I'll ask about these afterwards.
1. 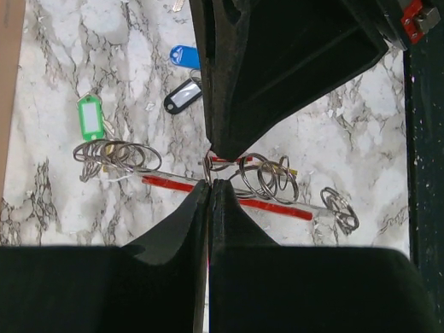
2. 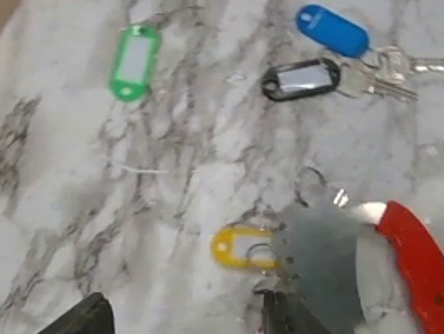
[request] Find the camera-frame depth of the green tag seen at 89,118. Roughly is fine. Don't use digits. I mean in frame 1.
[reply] thirty-four centimetres
